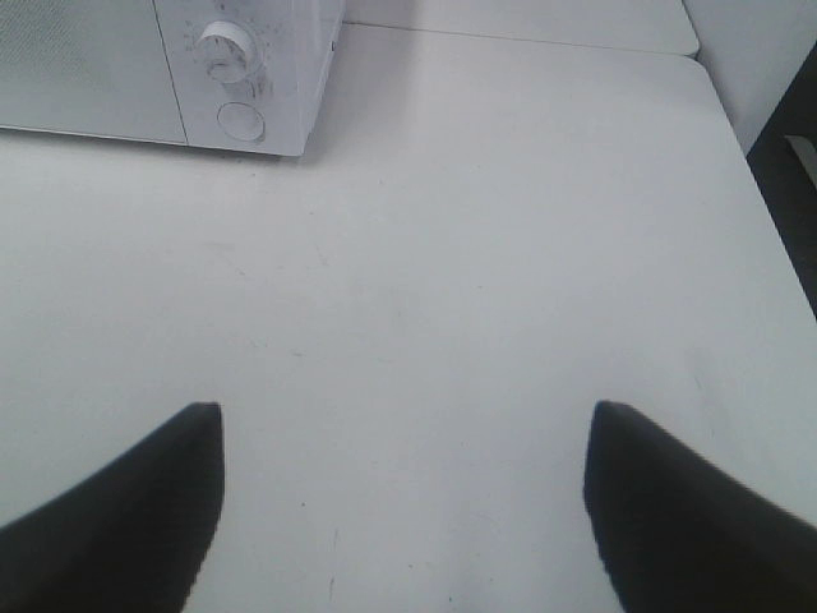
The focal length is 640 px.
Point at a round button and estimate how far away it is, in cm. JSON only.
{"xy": [239, 120], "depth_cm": 49.3}
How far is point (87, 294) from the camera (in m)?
0.438
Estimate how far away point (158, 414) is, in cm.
38.5
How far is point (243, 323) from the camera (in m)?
0.431
